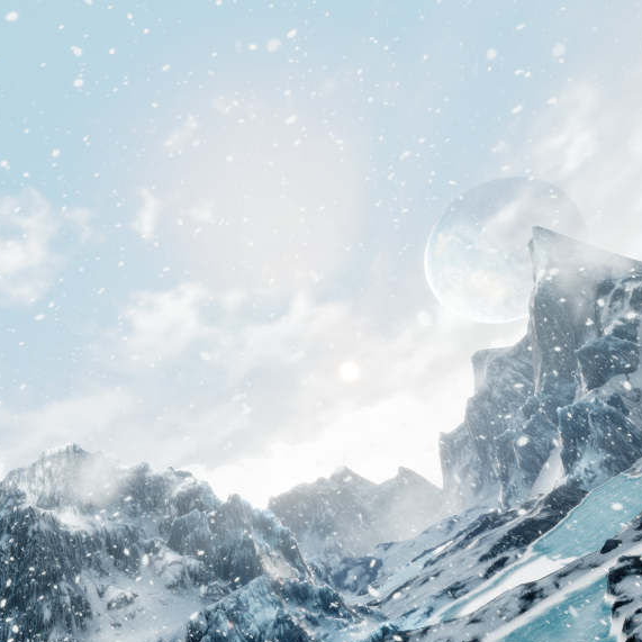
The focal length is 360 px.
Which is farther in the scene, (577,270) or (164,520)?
(577,270)

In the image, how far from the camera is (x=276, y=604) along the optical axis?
21034 millimetres

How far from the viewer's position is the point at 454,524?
6313 centimetres

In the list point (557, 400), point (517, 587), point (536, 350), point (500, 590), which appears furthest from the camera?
point (536, 350)

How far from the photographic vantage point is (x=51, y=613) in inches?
957

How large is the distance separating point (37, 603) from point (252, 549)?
1603 centimetres

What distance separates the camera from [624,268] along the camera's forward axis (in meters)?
54.1

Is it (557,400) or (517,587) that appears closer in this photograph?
(517,587)

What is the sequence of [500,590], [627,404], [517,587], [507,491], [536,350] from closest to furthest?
[517,587] < [500,590] < [627,404] < [507,491] < [536,350]

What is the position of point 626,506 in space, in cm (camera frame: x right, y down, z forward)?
(1598, 966, 1954)

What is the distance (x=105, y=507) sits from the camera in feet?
133

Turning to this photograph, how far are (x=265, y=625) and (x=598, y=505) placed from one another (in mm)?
21557

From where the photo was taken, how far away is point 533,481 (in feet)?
137

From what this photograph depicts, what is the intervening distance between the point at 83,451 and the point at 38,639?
25910mm

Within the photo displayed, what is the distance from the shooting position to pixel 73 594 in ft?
86.7

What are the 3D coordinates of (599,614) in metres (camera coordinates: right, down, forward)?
(7.56, 7.94, 10.25)

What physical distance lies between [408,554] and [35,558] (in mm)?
54182

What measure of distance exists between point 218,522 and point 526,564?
98.3ft

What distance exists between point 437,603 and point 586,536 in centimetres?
824

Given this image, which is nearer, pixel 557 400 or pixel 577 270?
pixel 557 400

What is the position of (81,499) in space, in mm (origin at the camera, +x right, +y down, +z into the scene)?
(-25667, 19021, 38955)

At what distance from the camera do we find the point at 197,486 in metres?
42.6

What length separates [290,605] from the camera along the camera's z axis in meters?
21.6
